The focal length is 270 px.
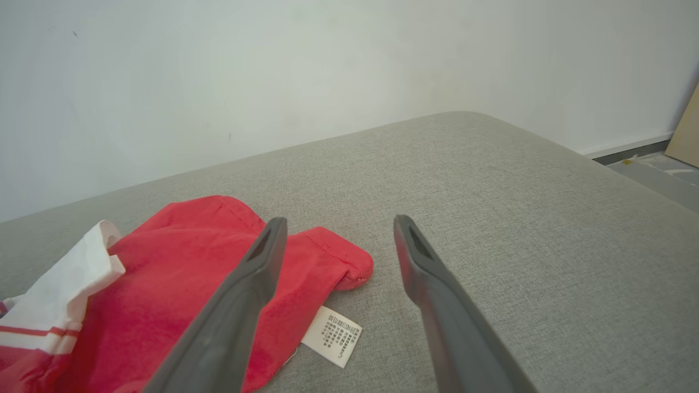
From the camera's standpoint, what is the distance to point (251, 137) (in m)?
0.603

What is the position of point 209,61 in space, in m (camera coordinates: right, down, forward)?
(-0.282, -0.309, 0.512)

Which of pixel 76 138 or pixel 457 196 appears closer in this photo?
pixel 457 196

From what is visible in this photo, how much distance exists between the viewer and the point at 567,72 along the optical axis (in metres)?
0.631

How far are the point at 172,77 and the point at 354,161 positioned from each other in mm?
448

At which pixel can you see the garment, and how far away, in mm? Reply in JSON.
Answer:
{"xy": [179, 273], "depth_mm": 189}

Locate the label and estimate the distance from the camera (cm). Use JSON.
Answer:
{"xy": [332, 334], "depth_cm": 17.1}

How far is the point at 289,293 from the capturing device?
17.5cm

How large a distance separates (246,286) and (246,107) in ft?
1.936

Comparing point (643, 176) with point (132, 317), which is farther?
point (643, 176)

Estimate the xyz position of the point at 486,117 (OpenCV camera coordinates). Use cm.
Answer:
(23.9, -17.9, 47.1)

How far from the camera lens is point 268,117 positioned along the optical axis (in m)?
0.587

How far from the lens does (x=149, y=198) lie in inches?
14.01

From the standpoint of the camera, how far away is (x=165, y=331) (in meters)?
0.173

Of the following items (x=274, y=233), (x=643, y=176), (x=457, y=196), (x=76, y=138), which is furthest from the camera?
(x=643, y=176)

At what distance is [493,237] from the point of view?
214mm

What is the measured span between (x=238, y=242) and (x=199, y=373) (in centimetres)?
16.7

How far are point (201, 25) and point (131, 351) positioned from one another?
561 millimetres

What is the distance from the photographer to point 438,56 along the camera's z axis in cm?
57.7
